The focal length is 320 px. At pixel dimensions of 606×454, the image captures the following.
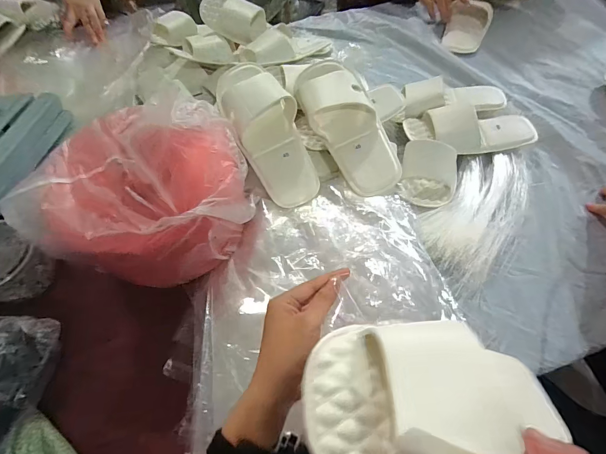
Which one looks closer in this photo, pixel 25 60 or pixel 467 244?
pixel 467 244

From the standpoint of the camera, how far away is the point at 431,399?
25.1cm

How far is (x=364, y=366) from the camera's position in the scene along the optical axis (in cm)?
26.8

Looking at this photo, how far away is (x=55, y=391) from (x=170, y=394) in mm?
139

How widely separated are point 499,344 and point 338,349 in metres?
0.299

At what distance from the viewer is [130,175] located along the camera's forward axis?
434 mm

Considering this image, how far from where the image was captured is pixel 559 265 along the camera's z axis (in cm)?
48.9

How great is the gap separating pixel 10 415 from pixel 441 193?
661mm

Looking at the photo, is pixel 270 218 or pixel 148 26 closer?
pixel 270 218

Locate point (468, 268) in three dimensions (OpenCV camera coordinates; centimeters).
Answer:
(24.7, 6.2, 48.6)

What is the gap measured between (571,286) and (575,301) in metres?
0.022

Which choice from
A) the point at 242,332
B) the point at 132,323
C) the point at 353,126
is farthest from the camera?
the point at 353,126

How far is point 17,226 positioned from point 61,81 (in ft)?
1.609

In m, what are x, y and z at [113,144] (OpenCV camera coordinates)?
(-0.274, -0.119, 0.470)

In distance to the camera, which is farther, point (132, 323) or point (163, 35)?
point (163, 35)

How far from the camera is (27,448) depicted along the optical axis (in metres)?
0.366

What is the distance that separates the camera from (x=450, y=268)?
0.485 m

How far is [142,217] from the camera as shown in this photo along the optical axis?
0.411m

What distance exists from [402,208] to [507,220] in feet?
0.593

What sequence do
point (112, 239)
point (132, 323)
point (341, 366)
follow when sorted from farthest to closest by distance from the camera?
point (132, 323)
point (112, 239)
point (341, 366)

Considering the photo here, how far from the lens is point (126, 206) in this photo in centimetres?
42.5

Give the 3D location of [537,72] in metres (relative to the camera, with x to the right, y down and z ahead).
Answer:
(0.517, -0.340, 0.715)

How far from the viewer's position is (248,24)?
2.208ft
